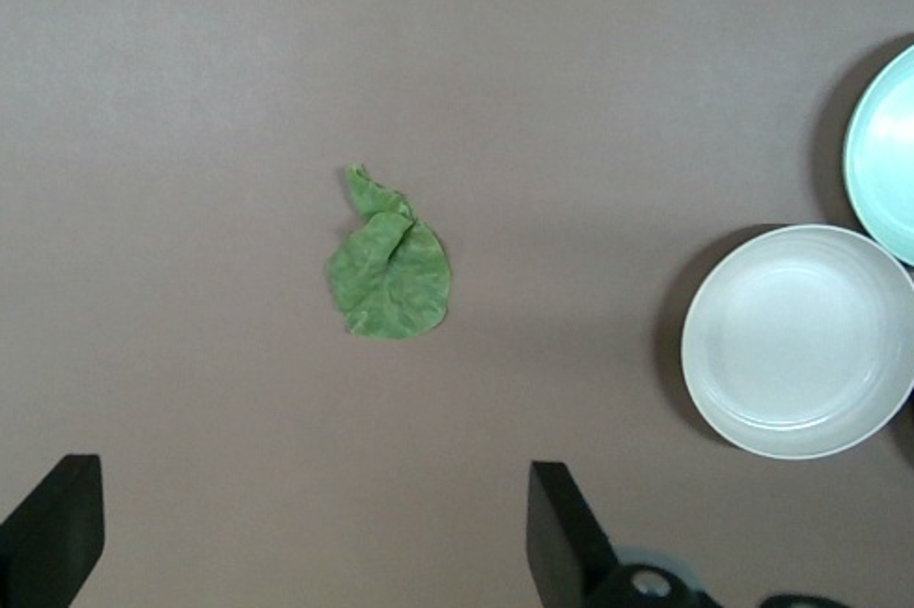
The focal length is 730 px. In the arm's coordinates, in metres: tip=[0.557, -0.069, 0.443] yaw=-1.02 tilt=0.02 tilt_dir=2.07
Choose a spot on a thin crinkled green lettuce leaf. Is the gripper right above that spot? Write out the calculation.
Thin crinkled green lettuce leaf: at (387, 273)
Where the gripper would land: (361, 253)
Gap right in the image ≈ 0.021 m
Gap up in the image ≈ -0.018 m
Image right, in the arm's axes = (cos(yaw), sin(yaw)) = (cos(-1.02), sin(-1.02)) = (0.523, -0.852)
Image up, in the arm's axes = (-sin(yaw), cos(yaw)) = (0.852, 0.523)
Move = gap right · image right + gap up · image up = 0.021 · (0.523, -0.852) + (-0.018) · (0.852, 0.523) = (-0.004, -0.027) m
Goal = tip + move = (0.557, -0.069) + (-0.004, -0.027) = (0.553, -0.096) m
Distance to move = √((-0.004)² + (-0.027)²) = 0.027 m
Lined up (within 0.02 m)? 0.027 ≥ 0.02, so no
